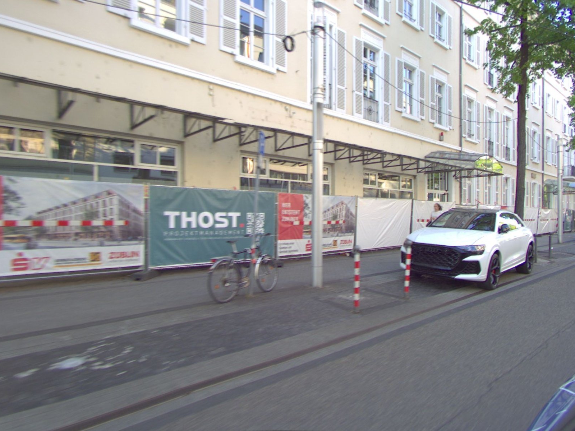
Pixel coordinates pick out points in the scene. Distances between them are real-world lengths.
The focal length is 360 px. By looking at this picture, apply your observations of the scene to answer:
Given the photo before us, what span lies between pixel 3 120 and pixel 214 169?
445 cm

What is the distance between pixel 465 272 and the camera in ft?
24.3

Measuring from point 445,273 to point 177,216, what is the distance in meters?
6.05

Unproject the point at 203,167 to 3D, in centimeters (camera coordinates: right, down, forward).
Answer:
(-219, -120, 928)

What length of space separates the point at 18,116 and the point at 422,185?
48.8ft

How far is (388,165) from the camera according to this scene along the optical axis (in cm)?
1428

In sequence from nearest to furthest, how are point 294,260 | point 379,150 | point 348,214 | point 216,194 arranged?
point 216,194 → point 294,260 → point 348,214 → point 379,150

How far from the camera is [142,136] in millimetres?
8438

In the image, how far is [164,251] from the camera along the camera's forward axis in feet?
26.3

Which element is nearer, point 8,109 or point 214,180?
point 8,109

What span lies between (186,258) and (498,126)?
21.8m

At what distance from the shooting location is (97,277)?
7493mm

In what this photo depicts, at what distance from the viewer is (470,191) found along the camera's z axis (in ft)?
66.8

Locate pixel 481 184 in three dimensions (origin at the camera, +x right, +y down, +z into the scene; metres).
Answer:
(11.10, -1.74, 20.56)

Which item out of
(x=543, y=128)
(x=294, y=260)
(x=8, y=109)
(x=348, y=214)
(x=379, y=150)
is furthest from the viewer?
(x=543, y=128)

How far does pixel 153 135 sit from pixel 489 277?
807 centimetres

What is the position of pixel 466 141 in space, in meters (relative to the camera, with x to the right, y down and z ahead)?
(9.67, -3.87, 19.37)

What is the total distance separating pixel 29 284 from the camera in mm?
6739

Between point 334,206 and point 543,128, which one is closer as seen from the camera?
point 334,206

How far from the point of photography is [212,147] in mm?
9443

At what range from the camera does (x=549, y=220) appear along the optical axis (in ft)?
87.1

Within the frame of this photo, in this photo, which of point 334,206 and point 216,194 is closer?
point 216,194

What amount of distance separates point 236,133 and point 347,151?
220 inches
